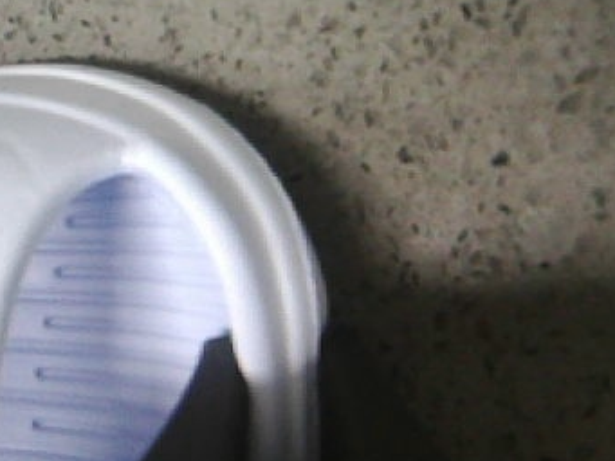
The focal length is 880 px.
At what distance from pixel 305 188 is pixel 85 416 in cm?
4.9

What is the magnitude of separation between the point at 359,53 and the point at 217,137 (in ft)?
0.087

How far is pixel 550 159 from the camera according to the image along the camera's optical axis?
0.395 feet

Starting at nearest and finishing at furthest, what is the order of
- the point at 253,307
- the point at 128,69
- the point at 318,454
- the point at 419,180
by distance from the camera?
the point at 318,454
the point at 253,307
the point at 419,180
the point at 128,69

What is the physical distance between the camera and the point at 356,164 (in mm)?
133

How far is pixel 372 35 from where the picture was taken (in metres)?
0.132

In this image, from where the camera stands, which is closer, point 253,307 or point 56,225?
point 253,307

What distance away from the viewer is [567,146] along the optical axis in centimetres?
11.9

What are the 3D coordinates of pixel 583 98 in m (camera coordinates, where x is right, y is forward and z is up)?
(0.037, 0.118, 0.018)

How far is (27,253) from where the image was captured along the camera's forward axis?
11.9cm

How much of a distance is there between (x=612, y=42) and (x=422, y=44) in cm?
2.6

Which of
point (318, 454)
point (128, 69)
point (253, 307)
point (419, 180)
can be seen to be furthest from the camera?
point (128, 69)

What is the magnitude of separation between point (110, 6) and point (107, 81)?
0.87 inches

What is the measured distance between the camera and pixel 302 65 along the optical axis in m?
0.137

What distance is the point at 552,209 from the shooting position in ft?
0.395

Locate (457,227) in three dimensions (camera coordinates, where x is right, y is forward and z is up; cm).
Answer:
(2.1, 12.6, 0.0)

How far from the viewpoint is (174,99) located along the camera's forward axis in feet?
0.433

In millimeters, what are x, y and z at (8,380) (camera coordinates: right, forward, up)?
(-47, 140, -23)

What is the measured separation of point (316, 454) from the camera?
0.085 metres

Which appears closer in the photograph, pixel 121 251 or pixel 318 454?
pixel 318 454

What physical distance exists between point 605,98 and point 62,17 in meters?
0.096

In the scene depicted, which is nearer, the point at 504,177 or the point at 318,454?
the point at 318,454

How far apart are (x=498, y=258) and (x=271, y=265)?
0.033 metres
